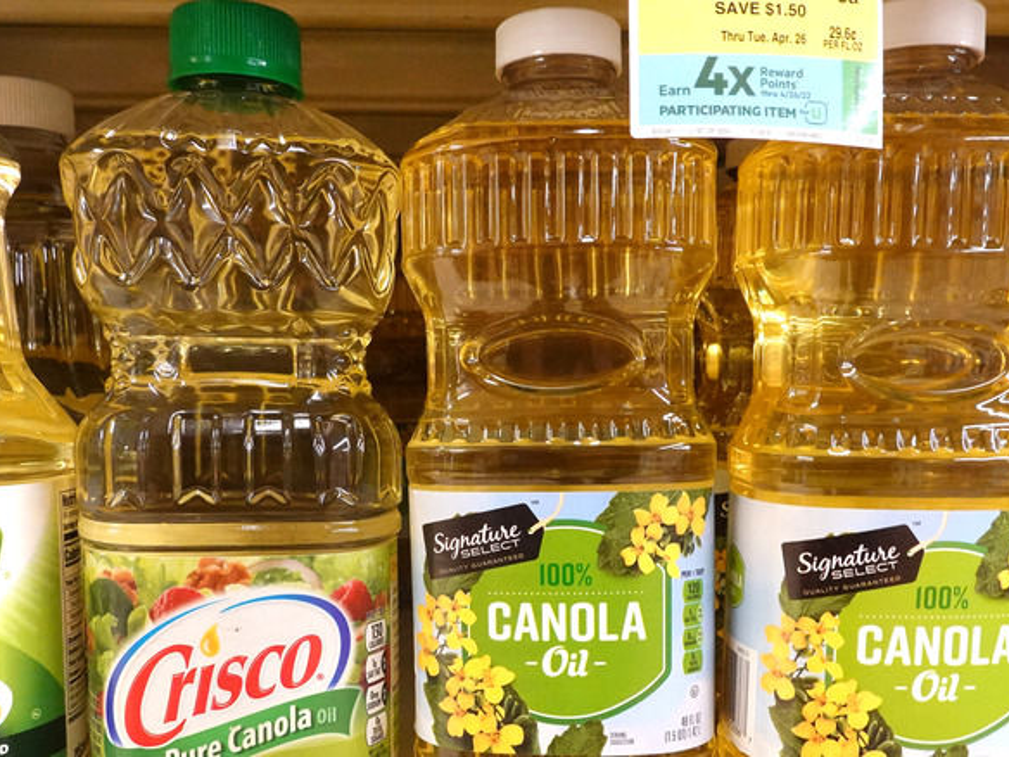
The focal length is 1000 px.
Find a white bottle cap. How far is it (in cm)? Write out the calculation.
Position in the image: (558, 37)
Edge pixels: (498, 37), (622, 35)
Size in the image = √((622 − 498)² + (37 − 35)²) = 124 px
True size ≈ 4.2 cm
Depth = focal length × true size ÷ size in the image = 1000 × 4.2 ÷ 124 = 33.9 cm
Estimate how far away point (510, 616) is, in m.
0.333
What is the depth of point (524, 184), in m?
0.353
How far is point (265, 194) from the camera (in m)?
0.361
